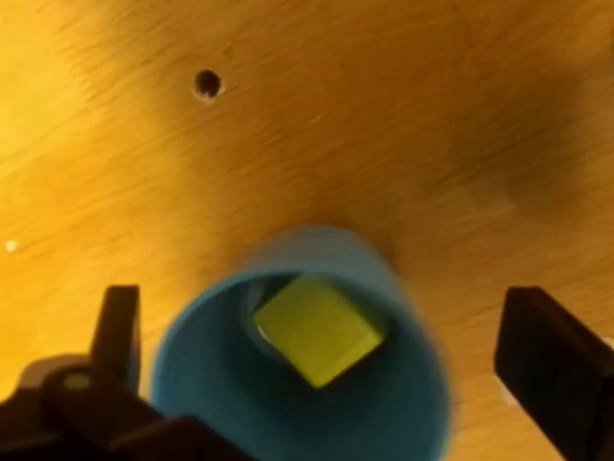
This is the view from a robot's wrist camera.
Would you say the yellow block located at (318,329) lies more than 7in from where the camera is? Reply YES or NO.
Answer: YES.
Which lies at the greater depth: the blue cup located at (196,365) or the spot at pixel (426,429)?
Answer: The blue cup located at (196,365).
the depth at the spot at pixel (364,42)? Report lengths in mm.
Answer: 240mm.
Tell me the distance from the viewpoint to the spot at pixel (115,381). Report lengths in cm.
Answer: 11.2cm.
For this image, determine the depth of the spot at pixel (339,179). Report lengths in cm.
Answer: 25.3cm.
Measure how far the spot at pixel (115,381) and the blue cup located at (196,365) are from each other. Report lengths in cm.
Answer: 13.4cm.
